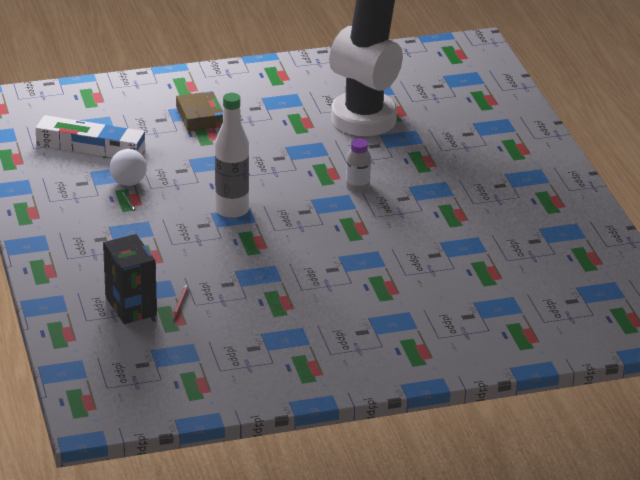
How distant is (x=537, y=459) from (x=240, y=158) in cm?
114.3

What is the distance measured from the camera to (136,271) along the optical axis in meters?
3.540

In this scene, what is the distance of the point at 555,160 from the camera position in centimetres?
403.6

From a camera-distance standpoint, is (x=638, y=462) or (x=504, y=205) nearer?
(x=504, y=205)

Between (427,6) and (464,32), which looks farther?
(427,6)

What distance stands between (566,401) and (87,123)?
1.317 metres

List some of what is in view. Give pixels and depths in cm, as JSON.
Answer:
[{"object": "box", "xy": [130, 278], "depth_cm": 354.3}, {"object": "ball", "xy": [128, 167], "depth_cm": 389.2}]

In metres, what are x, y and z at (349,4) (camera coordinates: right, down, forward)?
(0.084, -0.675, 6.206)

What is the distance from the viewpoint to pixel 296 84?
13.939 ft

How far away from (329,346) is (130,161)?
1.926ft

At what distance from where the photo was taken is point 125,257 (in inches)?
139.76

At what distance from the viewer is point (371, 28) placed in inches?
157.44

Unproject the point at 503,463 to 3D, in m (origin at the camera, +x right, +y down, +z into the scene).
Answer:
(0.385, 0.469, 4.545)

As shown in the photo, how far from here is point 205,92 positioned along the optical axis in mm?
4162

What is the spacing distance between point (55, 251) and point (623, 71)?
2.560 metres

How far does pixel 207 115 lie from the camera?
4.092 meters

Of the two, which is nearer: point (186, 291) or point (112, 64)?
point (186, 291)

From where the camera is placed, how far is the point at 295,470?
451.3 cm
